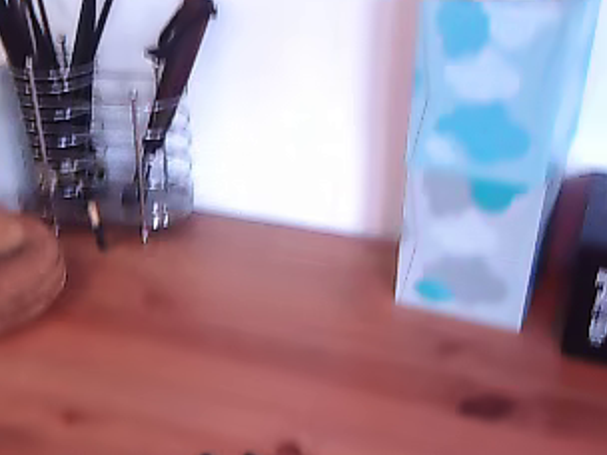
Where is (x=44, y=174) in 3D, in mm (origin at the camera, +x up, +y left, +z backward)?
(49, 235, -808)

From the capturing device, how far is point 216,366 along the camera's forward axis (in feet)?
2.101

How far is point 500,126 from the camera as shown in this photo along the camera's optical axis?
24.91 inches

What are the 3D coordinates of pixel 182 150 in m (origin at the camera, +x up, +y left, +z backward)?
(0.071, 0.111, -0.831)

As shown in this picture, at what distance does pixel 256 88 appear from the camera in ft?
2.654

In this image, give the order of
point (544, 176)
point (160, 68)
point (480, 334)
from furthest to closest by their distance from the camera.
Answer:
1. point (160, 68)
2. point (480, 334)
3. point (544, 176)

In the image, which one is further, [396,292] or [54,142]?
[54,142]

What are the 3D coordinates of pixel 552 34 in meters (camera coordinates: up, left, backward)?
(0.119, -0.153, -0.595)

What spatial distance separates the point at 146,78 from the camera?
0.802 metres

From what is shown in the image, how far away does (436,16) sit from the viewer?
0.617m

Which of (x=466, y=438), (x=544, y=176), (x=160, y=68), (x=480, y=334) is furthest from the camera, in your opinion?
(x=160, y=68)

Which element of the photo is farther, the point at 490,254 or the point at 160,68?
the point at 160,68

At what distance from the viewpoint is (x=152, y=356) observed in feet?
2.134

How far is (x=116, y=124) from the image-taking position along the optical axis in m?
0.813

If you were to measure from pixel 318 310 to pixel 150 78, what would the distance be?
26.0 cm

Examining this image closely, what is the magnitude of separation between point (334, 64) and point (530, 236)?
0.229m

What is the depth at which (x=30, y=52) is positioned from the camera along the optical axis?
75.0 centimetres

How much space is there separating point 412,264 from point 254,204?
205 millimetres

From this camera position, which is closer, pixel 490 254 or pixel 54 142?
pixel 490 254

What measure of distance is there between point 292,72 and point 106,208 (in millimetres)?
207

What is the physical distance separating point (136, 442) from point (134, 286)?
7.96 inches

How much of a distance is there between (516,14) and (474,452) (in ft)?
0.902

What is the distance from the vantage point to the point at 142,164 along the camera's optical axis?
2.653 ft
